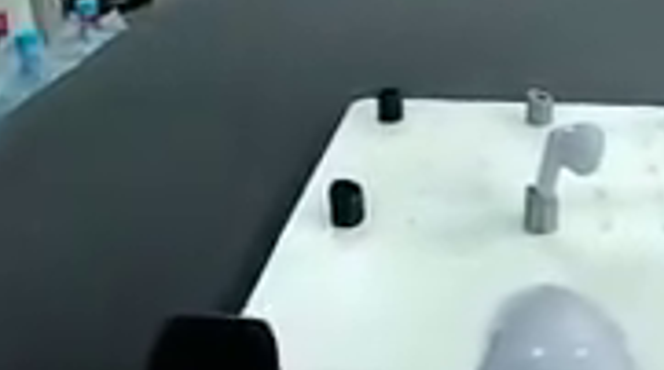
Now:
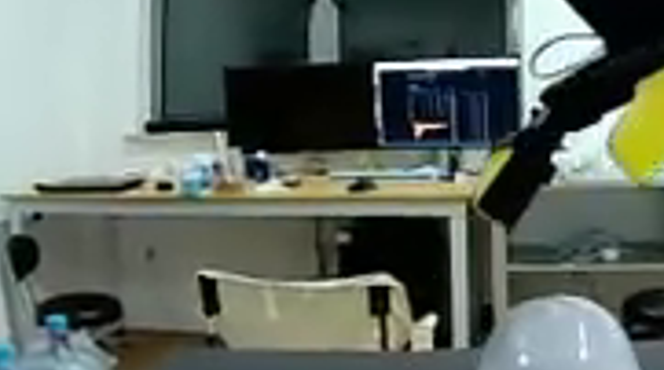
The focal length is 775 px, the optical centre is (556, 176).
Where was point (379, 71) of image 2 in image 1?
out of view
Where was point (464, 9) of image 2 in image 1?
out of view
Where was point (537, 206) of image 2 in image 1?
out of view
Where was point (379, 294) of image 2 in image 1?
out of view
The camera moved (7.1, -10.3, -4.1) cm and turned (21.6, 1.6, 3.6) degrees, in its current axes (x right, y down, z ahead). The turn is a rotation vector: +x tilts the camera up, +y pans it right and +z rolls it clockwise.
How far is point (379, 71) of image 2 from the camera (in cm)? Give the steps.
Match in image 1: out of view, so can't triangulate
Depth by eye ≈ 265.4 cm
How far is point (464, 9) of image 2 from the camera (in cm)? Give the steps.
Match in image 1: out of view, so can't triangulate
Depth by eye ≈ 296.4 cm
